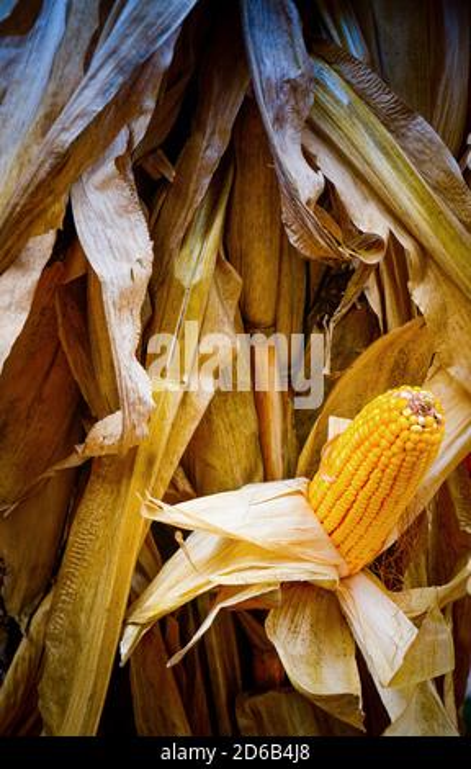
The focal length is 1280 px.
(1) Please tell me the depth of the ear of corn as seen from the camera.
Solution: 1036 mm
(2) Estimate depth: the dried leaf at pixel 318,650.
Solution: 1081 mm
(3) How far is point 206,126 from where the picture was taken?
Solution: 1181 mm
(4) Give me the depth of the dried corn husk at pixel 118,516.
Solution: 1106 mm
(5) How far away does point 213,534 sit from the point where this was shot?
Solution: 1094 mm
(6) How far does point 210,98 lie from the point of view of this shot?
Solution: 1190 mm
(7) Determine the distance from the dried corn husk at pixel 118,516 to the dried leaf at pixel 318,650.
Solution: 205 mm
